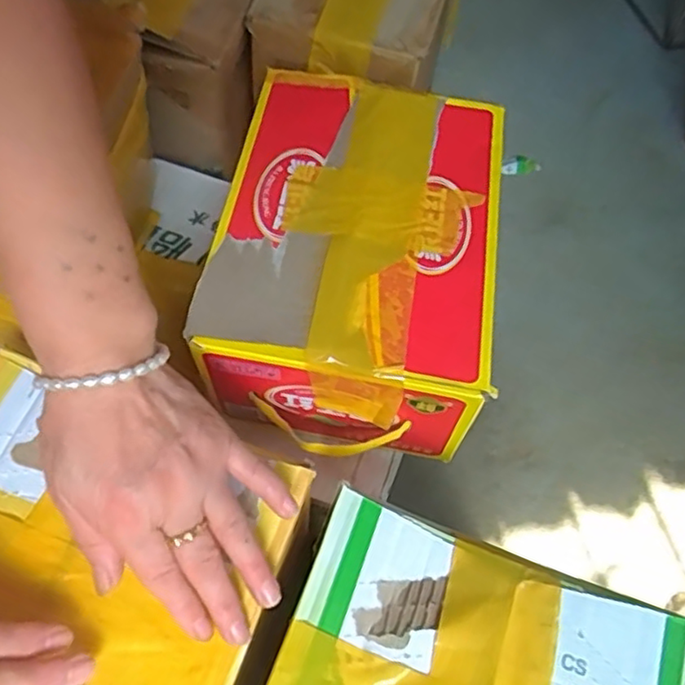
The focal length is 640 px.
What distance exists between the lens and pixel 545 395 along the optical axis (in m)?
0.78

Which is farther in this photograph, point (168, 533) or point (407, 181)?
point (407, 181)

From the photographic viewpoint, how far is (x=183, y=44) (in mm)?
546

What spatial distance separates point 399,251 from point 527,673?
0.821ft

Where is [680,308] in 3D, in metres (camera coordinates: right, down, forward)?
(0.440, -0.044, 0.834)

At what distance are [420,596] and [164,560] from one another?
133mm

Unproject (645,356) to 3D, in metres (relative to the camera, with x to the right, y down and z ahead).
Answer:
(0.378, 0.018, 0.799)

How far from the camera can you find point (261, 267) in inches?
16.39

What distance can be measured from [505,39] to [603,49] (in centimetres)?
25.3

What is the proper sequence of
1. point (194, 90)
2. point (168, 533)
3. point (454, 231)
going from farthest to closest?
point (194, 90)
point (454, 231)
point (168, 533)

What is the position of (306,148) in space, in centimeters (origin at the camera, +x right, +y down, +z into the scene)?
(-2.6, -14.1, 46.4)

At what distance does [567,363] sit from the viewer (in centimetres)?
80.0

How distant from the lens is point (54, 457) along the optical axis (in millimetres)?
300

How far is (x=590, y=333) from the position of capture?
817mm

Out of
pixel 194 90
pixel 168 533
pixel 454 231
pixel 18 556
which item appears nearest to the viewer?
pixel 168 533

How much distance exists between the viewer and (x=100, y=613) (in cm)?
33.0

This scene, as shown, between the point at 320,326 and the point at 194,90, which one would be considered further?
the point at 194,90

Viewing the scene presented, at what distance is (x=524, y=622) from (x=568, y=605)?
26 millimetres

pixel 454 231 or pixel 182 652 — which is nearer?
pixel 182 652

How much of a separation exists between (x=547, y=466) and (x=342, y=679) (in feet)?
1.58

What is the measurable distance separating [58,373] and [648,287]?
0.78 m

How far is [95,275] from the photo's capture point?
0.29 m

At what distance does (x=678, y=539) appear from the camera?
0.70m
